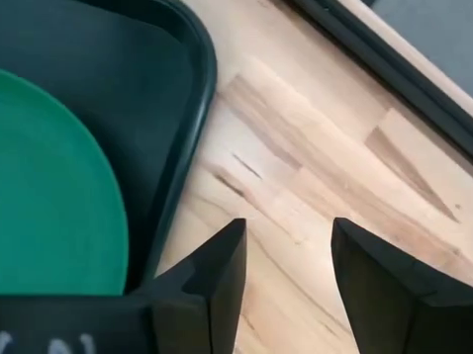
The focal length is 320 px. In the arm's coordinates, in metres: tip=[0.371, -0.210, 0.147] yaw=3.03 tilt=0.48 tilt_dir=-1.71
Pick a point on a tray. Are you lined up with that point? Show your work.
Tray: at (115, 53)
Where the gripper would land: (269, 222)
Error right in the picture ≈ -0.129 m
Error up in the picture ≈ 0.138 m
Picture right, in the arm's axes = (cos(yaw), sin(yaw)) = (cos(3.03), sin(3.03)) = (-0.994, 0.111)
Picture up, in the arm's axes = (-sin(yaw), cos(yaw)) = (-0.111, -0.994)
Move = error right × picture right + error up × picture up = -0.129 × (-0.994, 0.111) + 0.138 × (-0.111, -0.994) = (0.113, -0.151) m
Target = tip + move = (0.371, -0.210) + (0.113, -0.151) = (0.484, -0.361) m
Length of the move = √(0.113² + (-0.151)²) = 0.189 m
Lined up (within 0.02 m)? 0.189 ≥ 0.02, so no
